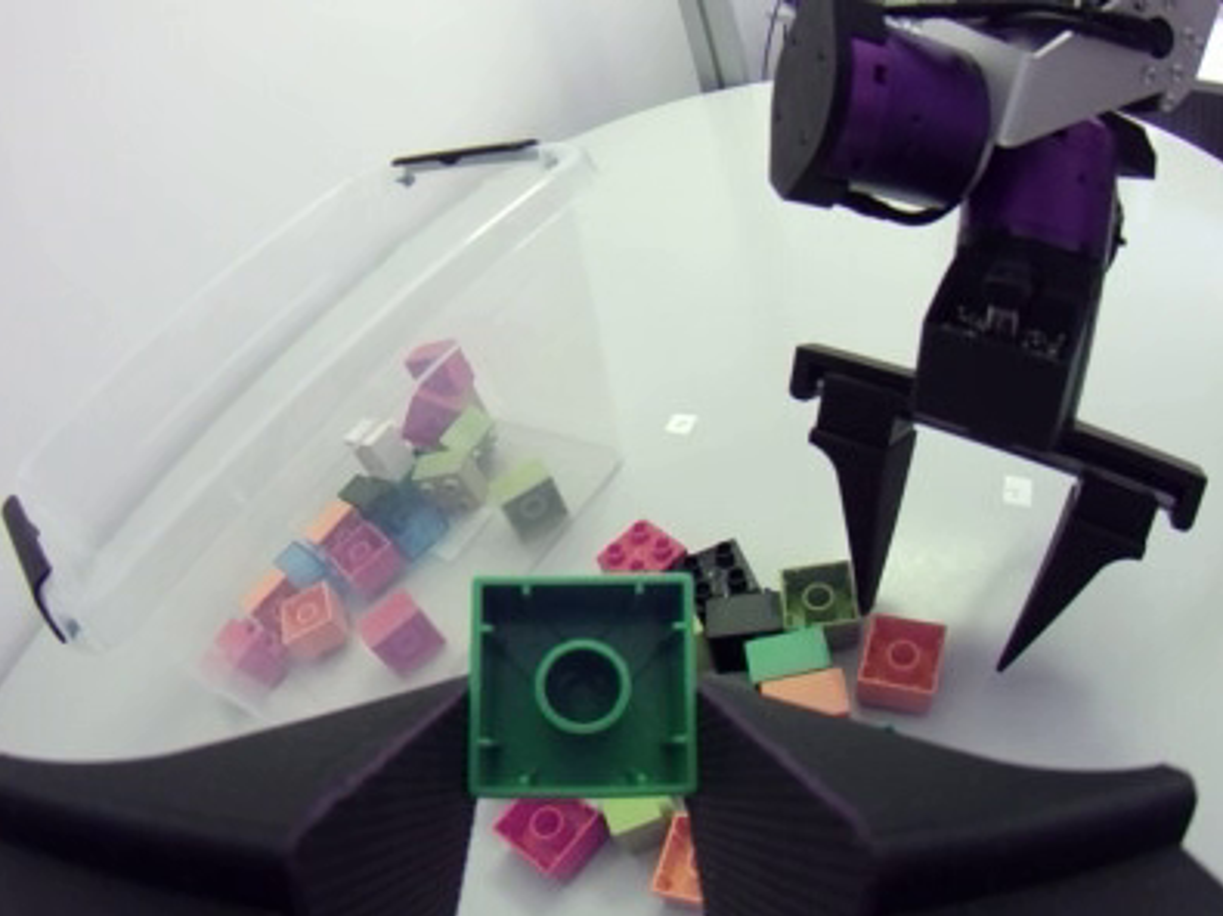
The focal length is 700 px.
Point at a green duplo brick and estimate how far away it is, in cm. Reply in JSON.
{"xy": [586, 682], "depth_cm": 9.7}
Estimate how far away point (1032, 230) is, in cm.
17.2
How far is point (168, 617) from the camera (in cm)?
19.2
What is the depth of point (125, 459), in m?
0.31
